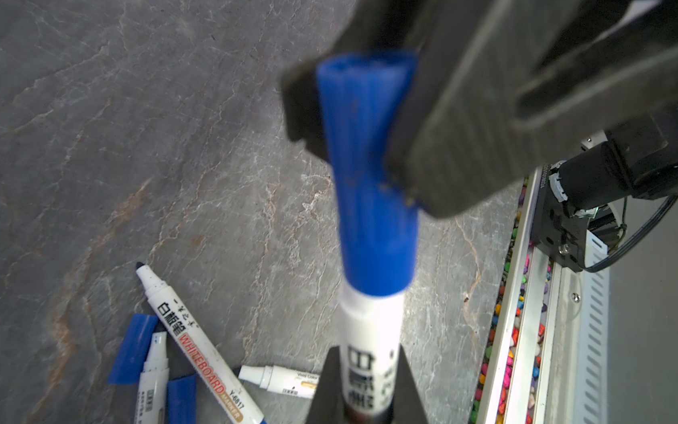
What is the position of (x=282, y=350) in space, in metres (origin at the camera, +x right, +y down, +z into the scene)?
(-0.038, 0.090, 0.194)

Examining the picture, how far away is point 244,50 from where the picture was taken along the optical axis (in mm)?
268

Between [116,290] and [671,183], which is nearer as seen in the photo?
[116,290]

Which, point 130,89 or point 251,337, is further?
point 130,89

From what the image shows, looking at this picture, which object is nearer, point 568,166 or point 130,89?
point 130,89

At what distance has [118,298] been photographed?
0.181m

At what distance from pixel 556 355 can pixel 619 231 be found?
0.704ft

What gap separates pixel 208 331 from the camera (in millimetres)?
187

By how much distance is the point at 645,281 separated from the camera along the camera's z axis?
0.321 metres

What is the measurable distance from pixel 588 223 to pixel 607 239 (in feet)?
0.148

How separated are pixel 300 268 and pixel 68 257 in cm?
14.2

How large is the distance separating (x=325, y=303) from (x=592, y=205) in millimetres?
321

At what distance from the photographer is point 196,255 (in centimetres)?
19.9

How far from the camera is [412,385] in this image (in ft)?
0.214

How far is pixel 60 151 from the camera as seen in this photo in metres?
0.199

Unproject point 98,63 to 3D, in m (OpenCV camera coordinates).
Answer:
(-0.186, -0.108, 0.226)

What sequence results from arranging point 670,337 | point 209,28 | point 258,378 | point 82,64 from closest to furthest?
point 258,378 < point 82,64 < point 209,28 < point 670,337

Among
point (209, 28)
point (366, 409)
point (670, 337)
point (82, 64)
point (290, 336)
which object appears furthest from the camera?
point (670, 337)

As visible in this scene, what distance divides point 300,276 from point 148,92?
18.3 centimetres

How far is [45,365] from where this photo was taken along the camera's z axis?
0.537 ft

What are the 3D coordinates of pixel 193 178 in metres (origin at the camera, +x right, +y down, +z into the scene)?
(-0.110, -0.024, 0.216)

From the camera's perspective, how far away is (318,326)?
205mm

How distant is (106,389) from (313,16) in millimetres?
350
